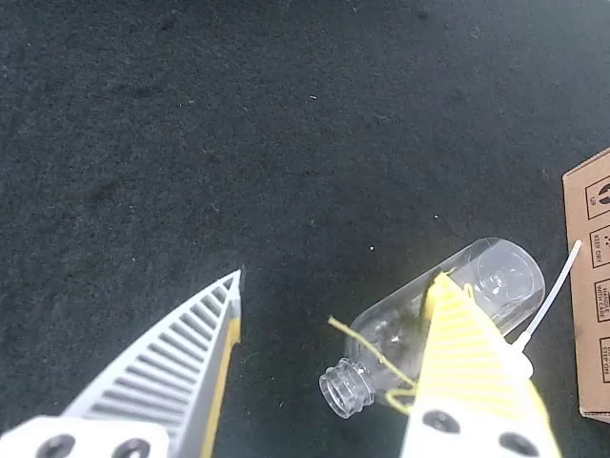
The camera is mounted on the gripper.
The bottle seen at (400,325) and the spot at pixel (217,188): which of them is farther from the lens? the spot at pixel (217,188)
So is the spot at pixel (371,95) further from the camera than 59 centimeters, would you say? no
How far from the camera would you say the spot at pixel (578,21) is (centimeters)? 35.2 centimeters
Checking: how far is the spot at pixel (463,152) from my camera right now (centimeters)? 26.1 centimeters
What is the depth value of the spot at pixel (129,145) (centimeters)? 20.3 centimeters
What's the depth of the spot at pixel (451,173) in this frame (centimeters)? 25.2 centimeters
What's the camera depth reading for the spot at pixel (559,76) (centimeters)? 31.6 centimeters
